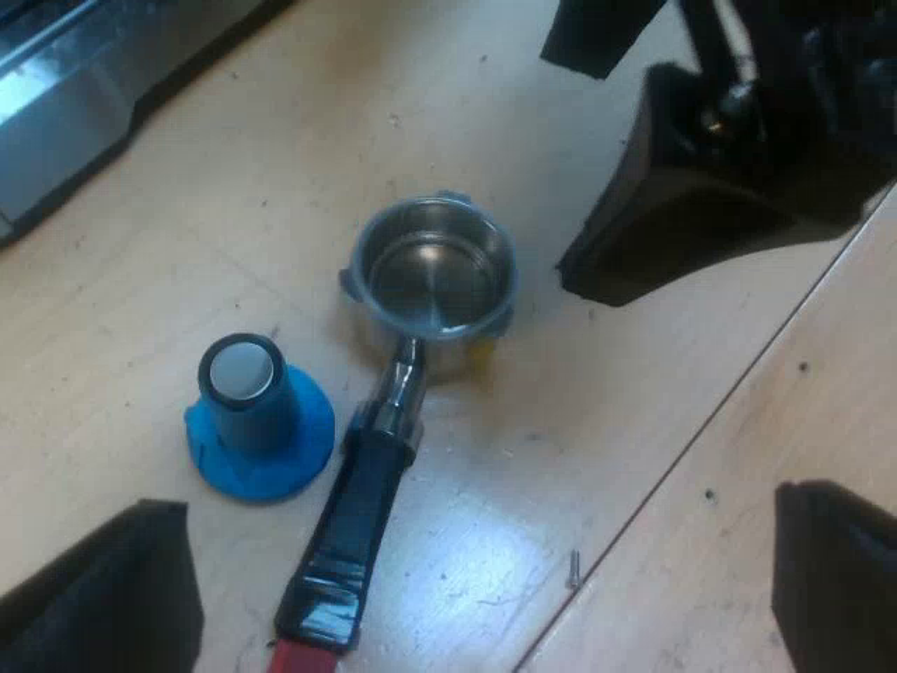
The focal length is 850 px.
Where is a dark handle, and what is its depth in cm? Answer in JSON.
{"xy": [323, 603], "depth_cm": 26.9}
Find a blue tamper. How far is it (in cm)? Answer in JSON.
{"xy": [259, 424], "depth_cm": 25.7}
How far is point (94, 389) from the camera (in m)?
0.31
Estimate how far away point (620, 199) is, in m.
0.20
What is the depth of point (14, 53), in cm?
29.0
